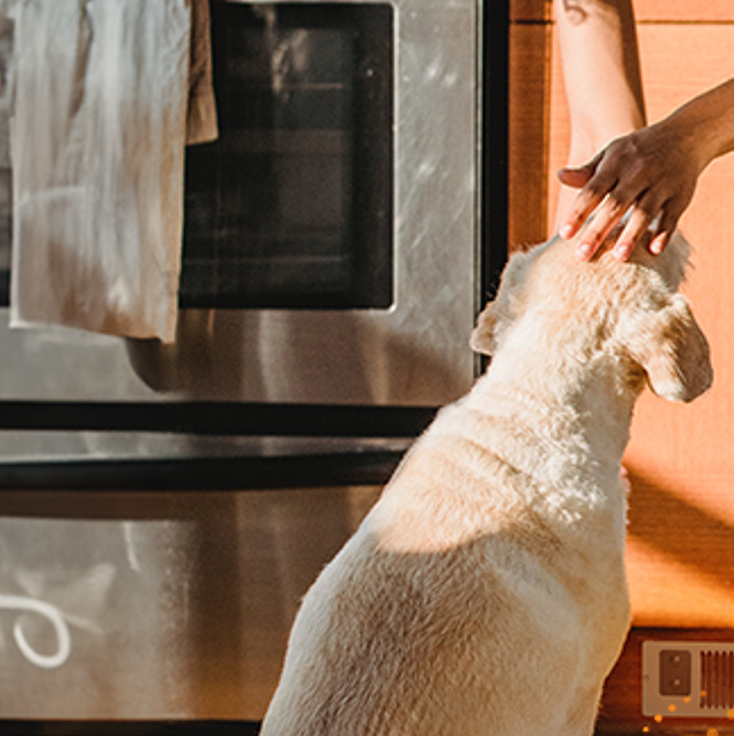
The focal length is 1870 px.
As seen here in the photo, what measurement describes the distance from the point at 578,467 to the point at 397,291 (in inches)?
34.9

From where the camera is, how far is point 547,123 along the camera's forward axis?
242cm

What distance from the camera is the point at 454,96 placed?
93.4 inches

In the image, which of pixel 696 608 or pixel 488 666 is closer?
pixel 488 666

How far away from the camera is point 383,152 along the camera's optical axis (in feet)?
7.82

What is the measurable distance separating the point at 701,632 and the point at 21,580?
89 centimetres

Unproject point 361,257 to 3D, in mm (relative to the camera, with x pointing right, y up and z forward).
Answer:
(-7, 142, 2393)

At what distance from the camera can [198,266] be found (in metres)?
2.41

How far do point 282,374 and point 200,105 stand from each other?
1.17 feet

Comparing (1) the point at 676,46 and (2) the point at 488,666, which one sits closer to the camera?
(2) the point at 488,666

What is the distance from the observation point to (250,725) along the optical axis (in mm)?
2452

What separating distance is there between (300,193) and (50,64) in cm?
35

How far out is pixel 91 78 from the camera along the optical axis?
236cm

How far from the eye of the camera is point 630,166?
150 cm

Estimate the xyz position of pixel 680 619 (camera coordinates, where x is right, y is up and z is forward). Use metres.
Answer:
(0.41, -0.33, 2.44)

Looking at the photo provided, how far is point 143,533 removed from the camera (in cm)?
242

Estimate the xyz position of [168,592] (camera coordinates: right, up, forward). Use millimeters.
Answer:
(-255, -289, 2429)

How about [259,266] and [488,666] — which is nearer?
[488,666]

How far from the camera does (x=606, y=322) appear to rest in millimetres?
1544

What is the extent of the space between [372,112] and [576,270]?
872 mm

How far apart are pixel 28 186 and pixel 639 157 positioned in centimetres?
109
